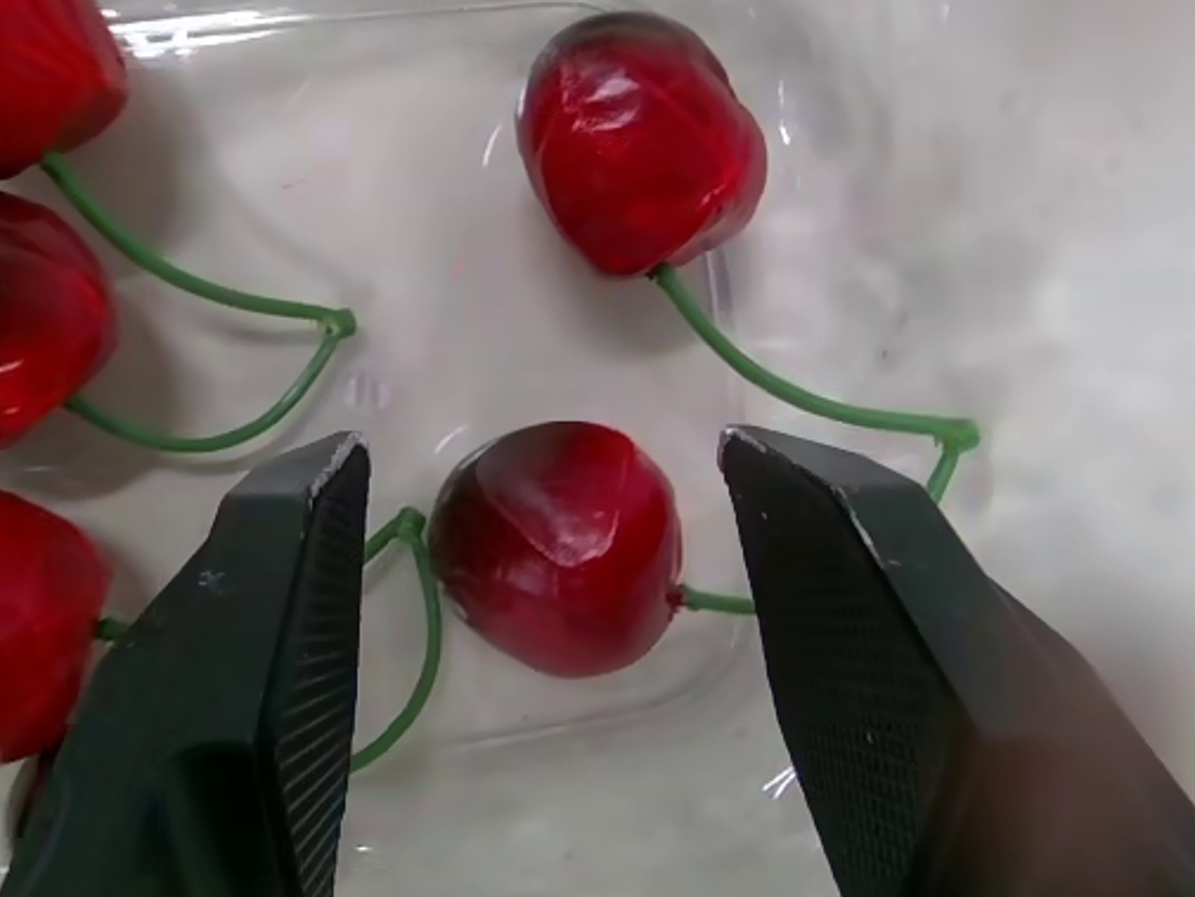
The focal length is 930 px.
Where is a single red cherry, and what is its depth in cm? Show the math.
Pixel: (562, 547)
Edges: (526, 430), (592, 674)
Apparent span = √((592 - 526)² + (674 - 430)²) = 253 px
True span ≈ 2.8 cm
Depth = focal length × true span / apparent span = 930 × 2.8 / 253 = 10.3 cm
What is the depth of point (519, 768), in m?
0.127
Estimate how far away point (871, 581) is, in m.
0.070
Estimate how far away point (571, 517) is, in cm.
9.9
